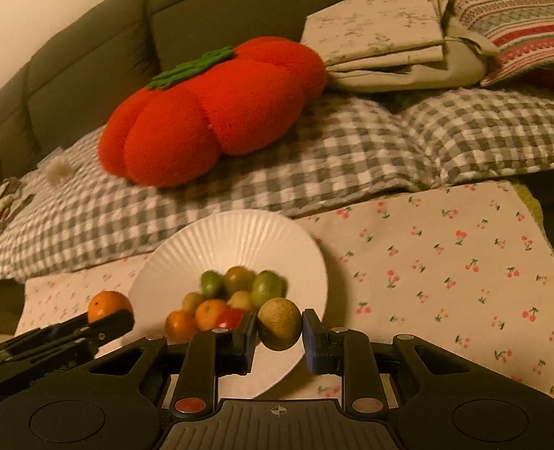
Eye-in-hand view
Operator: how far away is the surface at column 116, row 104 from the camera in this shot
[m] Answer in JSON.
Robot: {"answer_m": 0.771}
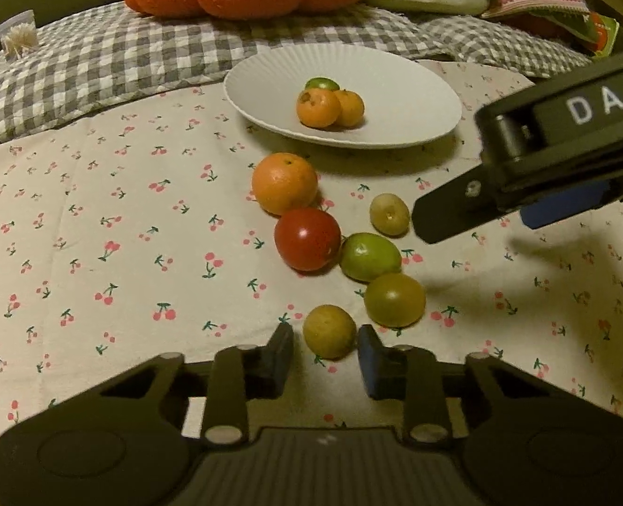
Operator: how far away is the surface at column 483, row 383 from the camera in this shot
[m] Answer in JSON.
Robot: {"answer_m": 0.076}
